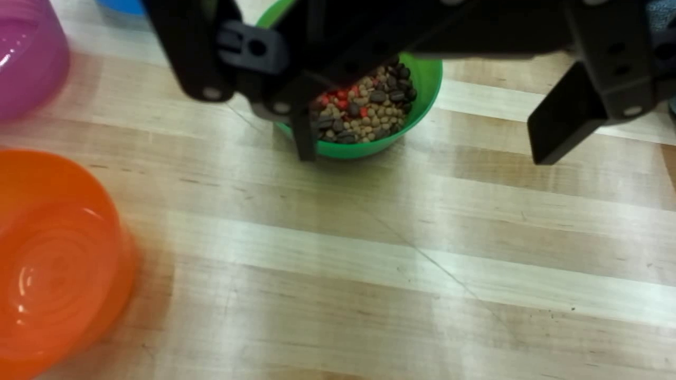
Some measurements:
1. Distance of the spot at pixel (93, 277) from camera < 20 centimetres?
no
